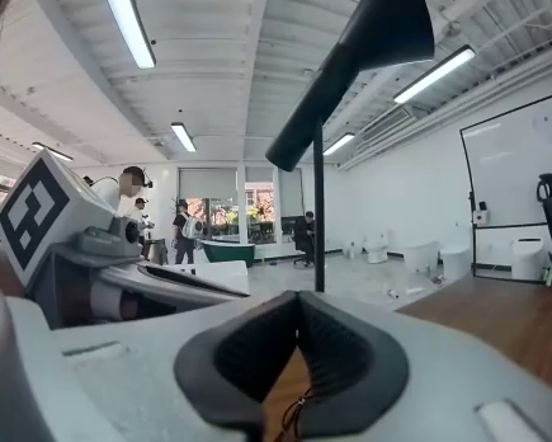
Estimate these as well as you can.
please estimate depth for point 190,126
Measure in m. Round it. From the viewpoint of this photo, point 190,126 is 3.3 meters away.
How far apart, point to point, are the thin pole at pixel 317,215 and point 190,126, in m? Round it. The 3D distance between the thin pole at pixel 317,215 and point 190,126 comes to 4.0 meters.
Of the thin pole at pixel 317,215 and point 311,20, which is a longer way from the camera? Of the thin pole at pixel 317,215 and point 311,20, the one farther from the camera is point 311,20.
